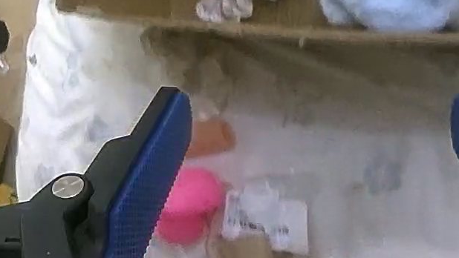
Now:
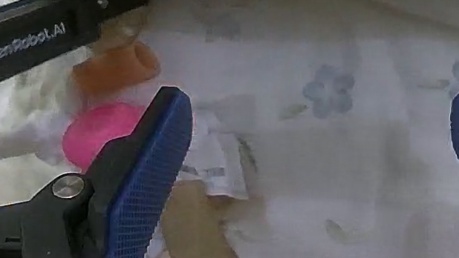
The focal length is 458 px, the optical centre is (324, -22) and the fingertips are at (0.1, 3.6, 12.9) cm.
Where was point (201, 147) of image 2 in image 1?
[270, 209]
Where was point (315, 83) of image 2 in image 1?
[371, 167]
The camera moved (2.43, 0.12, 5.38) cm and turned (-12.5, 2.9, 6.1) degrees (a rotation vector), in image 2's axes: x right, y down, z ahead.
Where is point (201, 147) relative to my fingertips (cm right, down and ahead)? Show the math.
Same point in image 1: (270, 209)
Lens distortion: too large to triangulate
Estimated depth ≈ 18.6 cm
Right of the camera ≈ -5.4 cm
Down from the camera ≈ 7.4 cm
Offset = (right, down, depth) − fingertips = (-5.4, 7.4, 18.6) − (0.1, 3.6, 12.9) = (-5.5, 3.8, 5.7) cm
Between the fingers? no
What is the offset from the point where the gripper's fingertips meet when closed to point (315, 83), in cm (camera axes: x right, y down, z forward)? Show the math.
Same point in image 1: (371, 167)
Lens distortion: too large to triangulate
Estimated depth ≈ 18.6 cm
Right of the camera = (x − centre x) × depth / focal length = (315 − 324) × 18.6 / 458 = -0.4 cm
Down from the camera = (y − centre y) × depth / focal length = (83 − (-22)) × 18.6 / 458 = 4.3 cm
Offset = (right, down, depth) − fingertips = (-0.4, 4.3, 18.6) − (0.1, 3.6, 12.9) = (-0.5, 0.7, 5.7) cm
Between the fingers? no
